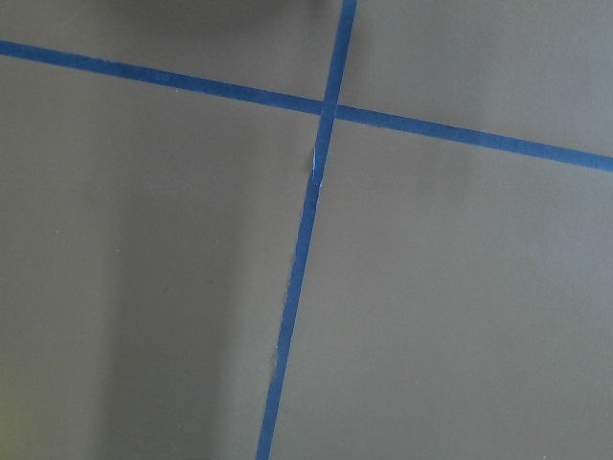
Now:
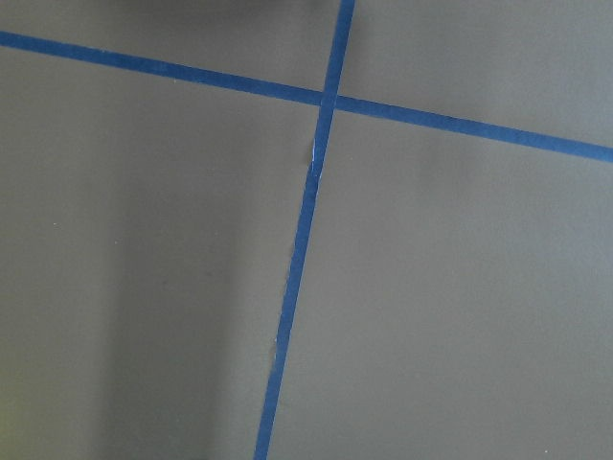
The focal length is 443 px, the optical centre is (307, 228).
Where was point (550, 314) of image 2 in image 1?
[548, 321]
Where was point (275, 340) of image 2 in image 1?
[276, 347]
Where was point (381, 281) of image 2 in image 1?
[381, 288]
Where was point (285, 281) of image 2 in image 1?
[286, 288]
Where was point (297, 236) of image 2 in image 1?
[298, 244]
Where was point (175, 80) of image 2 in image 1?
[177, 90]
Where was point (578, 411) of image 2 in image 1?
[577, 417]
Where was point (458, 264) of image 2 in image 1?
[457, 272]
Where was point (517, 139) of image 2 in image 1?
[515, 148]
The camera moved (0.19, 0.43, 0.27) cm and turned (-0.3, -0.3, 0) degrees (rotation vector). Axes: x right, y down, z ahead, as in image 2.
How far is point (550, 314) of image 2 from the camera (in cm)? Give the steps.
Same point in image 1: (548, 321)
Lens distortion: small
With the camera's turn undone = (548, 321) rotated by (0.3, 0.3, 0) degrees = (551, 319)
Disparity in y = 319 - 314 = 5 px, too small to triangulate
Depth ≈ 32.7 cm
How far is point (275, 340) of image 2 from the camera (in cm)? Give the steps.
Same point in image 1: (276, 347)
Lens distortion: small
With the camera's turn undone = (276, 347) rotated by (0.3, 0.3, 0) degrees = (278, 344)
Disparity in y = 344 - 340 = 4 px, too small to triangulate
Depth ≈ 32.7 cm
